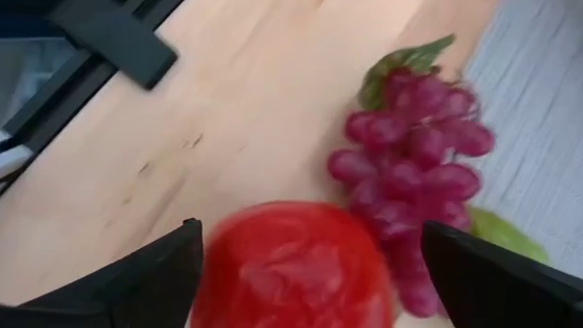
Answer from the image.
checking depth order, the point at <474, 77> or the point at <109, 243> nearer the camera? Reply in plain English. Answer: Comparing the point at <474, 77> with the point at <109, 243>, the nearer to the camera is the point at <109, 243>.
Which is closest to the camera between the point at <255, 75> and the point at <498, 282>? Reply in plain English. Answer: The nearer to the camera, of the point at <255, 75> and the point at <498, 282>, is the point at <498, 282>.
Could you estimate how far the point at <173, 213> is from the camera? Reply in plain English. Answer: The camera is separated from the point at <173, 213> by 165mm.
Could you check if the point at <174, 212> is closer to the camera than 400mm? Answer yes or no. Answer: Yes
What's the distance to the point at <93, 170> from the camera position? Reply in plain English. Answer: From where the picture was taken, the point at <93, 170> is about 160mm away.
